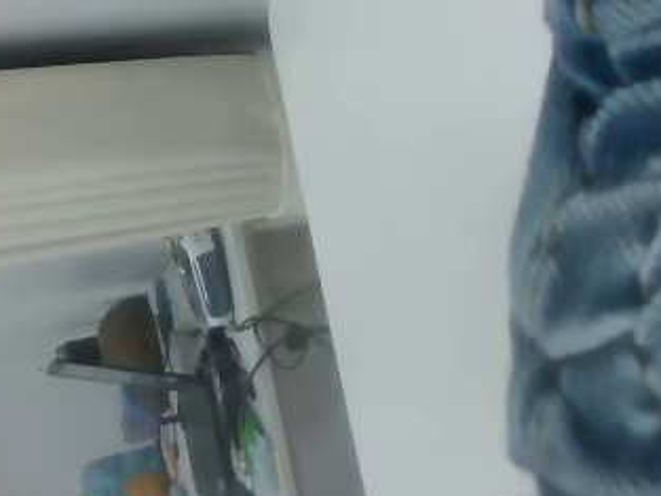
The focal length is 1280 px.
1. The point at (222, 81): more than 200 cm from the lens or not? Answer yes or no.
No.
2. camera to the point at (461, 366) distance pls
About 73.1 cm.
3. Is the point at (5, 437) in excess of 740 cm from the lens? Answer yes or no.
No.
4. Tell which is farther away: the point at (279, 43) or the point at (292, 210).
The point at (292, 210).
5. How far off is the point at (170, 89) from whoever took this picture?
About 114.0 cm.
